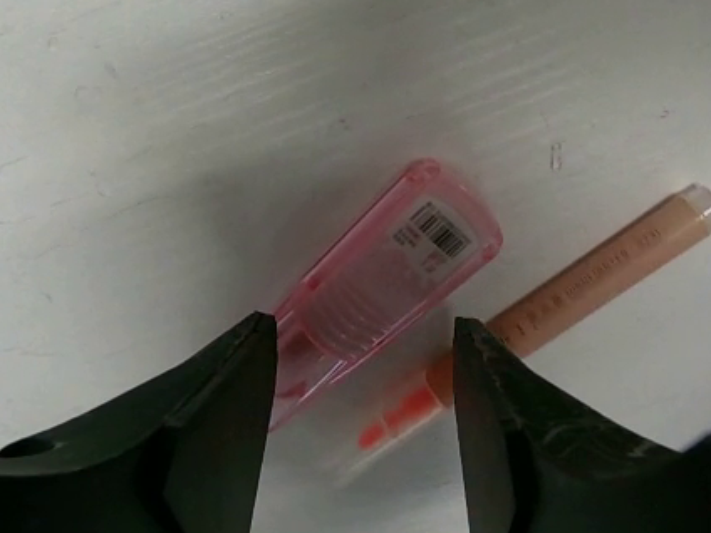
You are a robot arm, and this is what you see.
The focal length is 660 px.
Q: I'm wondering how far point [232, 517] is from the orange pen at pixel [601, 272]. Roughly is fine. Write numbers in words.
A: One hundred two millimetres
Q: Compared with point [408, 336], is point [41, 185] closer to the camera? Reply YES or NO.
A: YES
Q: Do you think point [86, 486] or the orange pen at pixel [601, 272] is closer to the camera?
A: Point [86, 486]
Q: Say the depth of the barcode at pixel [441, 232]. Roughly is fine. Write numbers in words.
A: One hundred thirty-nine millimetres
